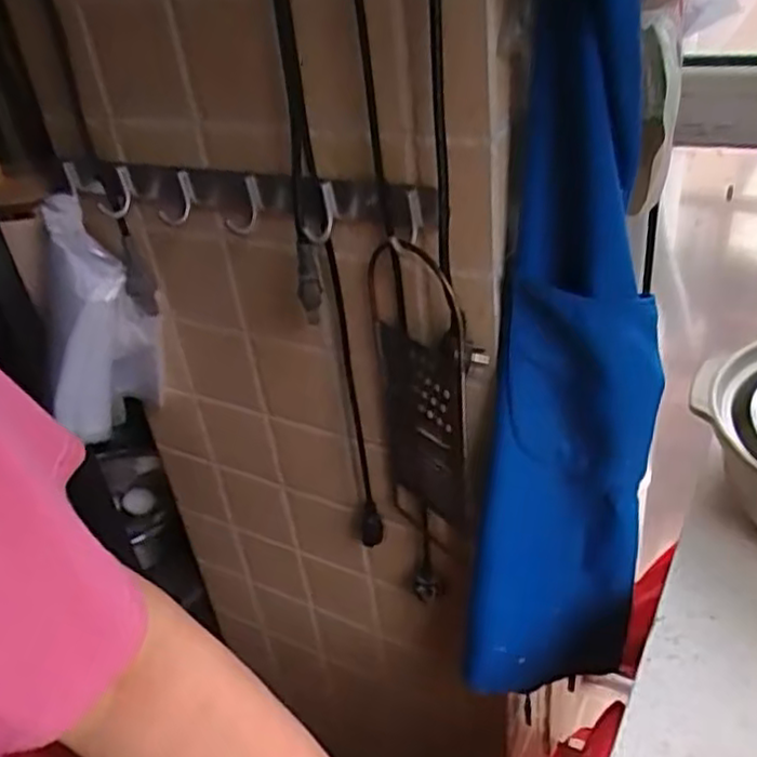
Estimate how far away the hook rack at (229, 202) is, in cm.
63.2
